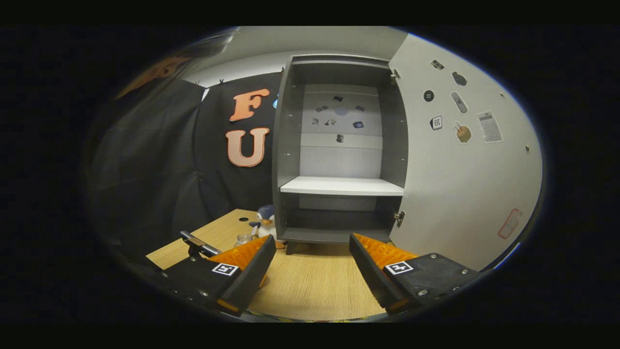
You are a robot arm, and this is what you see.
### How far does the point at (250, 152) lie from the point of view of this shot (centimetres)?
89.9 centimetres

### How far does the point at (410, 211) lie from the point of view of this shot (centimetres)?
31.3 centimetres

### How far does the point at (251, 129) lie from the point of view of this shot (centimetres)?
85.1 centimetres

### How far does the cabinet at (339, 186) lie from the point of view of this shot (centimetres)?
46.1 centimetres

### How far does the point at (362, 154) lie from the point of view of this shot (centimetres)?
64.7 centimetres

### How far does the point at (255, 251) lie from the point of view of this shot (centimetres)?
11.1 centimetres

